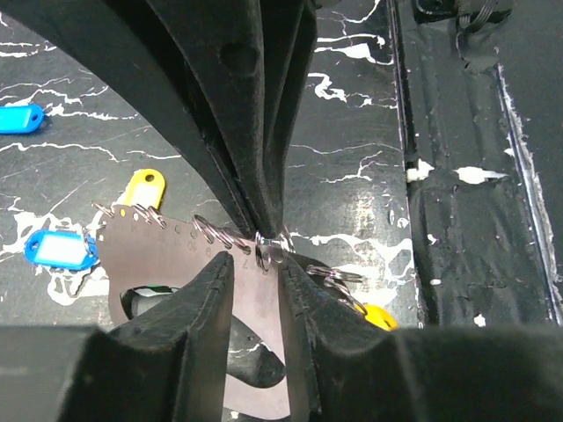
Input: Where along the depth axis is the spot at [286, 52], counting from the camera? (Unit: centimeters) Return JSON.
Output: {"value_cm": 11.2}
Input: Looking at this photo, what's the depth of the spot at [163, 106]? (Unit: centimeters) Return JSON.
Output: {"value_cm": 9.4}
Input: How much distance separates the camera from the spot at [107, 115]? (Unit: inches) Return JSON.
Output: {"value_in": 10.5}
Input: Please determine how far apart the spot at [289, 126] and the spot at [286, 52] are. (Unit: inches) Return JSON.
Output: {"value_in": 1.2}
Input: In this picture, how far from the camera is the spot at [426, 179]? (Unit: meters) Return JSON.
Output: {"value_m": 0.246}
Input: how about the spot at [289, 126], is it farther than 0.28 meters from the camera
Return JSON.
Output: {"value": false}
